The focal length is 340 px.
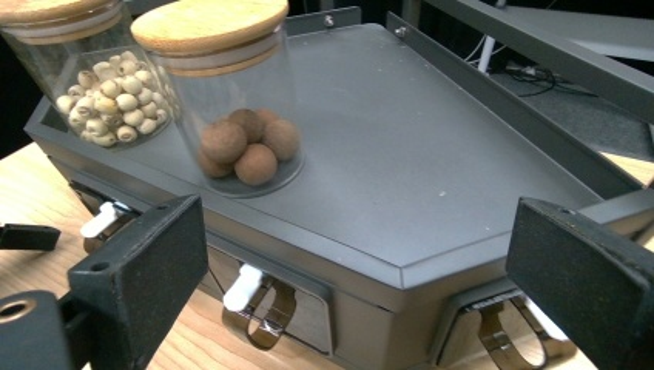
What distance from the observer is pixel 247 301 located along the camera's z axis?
0.526 ft

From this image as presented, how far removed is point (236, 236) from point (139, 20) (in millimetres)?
104

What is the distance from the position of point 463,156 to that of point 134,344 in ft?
0.605

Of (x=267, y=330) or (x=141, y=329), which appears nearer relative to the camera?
(x=141, y=329)

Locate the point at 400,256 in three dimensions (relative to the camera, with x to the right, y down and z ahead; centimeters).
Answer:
(3.3, 3.2, 15.1)

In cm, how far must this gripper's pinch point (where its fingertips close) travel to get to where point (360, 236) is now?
5.2

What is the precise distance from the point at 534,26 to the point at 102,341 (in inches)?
9.53

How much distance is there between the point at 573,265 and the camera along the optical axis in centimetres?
7.0

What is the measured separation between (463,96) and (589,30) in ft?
4.818

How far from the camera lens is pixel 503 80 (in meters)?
1.747

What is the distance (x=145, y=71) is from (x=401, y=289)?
204 millimetres

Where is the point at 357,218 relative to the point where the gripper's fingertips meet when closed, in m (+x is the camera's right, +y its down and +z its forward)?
(0.007, 0.010, 0.056)

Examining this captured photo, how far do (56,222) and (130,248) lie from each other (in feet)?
1.210

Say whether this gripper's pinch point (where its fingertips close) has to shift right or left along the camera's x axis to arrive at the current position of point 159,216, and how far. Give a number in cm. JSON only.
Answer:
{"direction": "left", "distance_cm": 4.7}

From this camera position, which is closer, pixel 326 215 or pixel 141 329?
pixel 141 329

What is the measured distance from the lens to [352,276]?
0.428 ft

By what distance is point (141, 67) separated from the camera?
21.1cm

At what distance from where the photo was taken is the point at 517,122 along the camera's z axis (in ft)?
0.688

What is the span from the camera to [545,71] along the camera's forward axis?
174.1 centimetres

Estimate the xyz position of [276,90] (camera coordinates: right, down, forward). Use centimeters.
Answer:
(-2.3, -4.4, 15.7)

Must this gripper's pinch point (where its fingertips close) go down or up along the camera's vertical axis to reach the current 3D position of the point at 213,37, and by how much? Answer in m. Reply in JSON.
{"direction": "up", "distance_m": 0.061}

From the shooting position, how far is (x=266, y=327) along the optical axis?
0.207 m

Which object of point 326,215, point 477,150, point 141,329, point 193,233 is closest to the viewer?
point 141,329

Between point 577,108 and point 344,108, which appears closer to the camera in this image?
point 344,108

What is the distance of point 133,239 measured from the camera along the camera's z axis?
67 millimetres

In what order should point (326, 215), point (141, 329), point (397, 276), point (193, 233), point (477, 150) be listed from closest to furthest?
1. point (141, 329)
2. point (193, 233)
3. point (397, 276)
4. point (326, 215)
5. point (477, 150)

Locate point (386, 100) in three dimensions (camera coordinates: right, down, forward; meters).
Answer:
(0.044, -0.062, 0.247)
